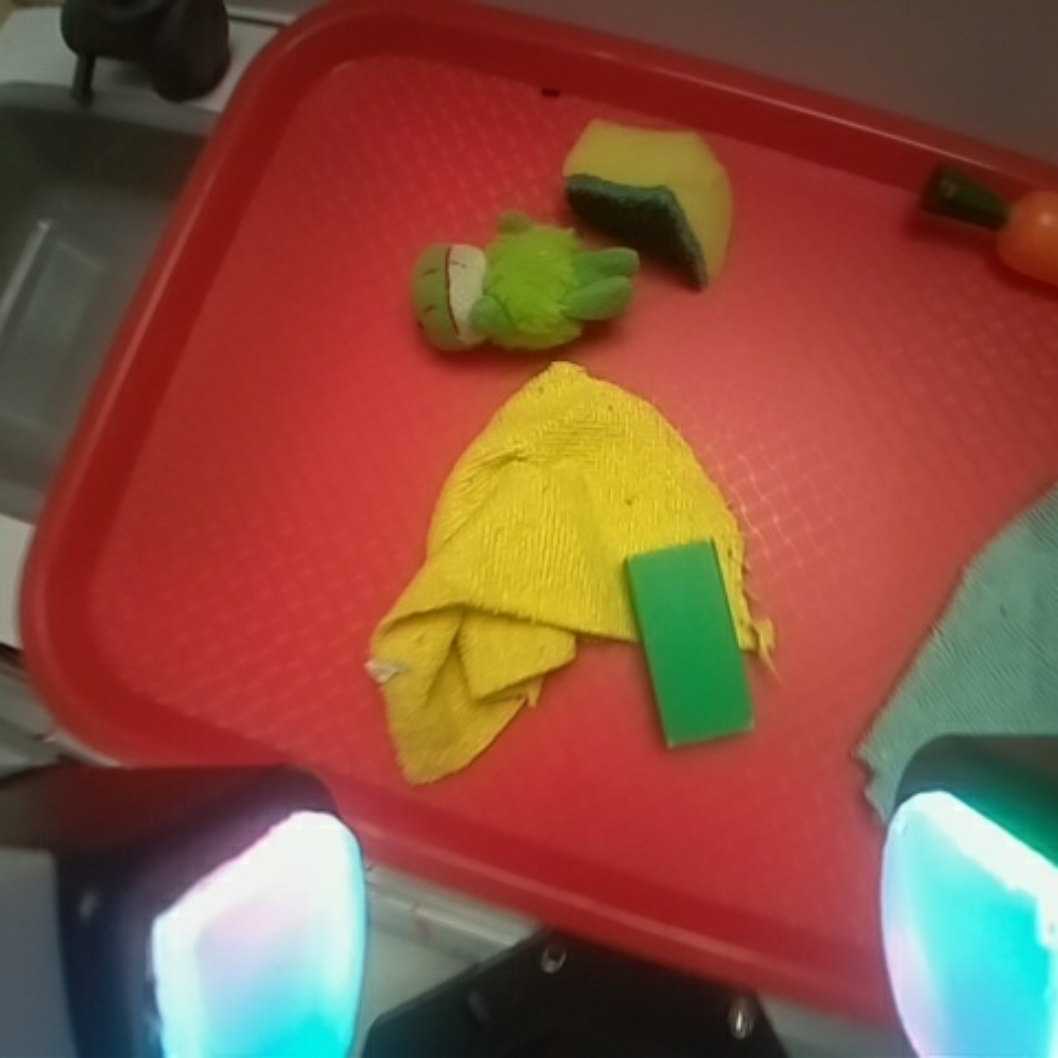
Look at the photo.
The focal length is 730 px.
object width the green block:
0.029 m.
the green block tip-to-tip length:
0.060 m.
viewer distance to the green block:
0.227 m.
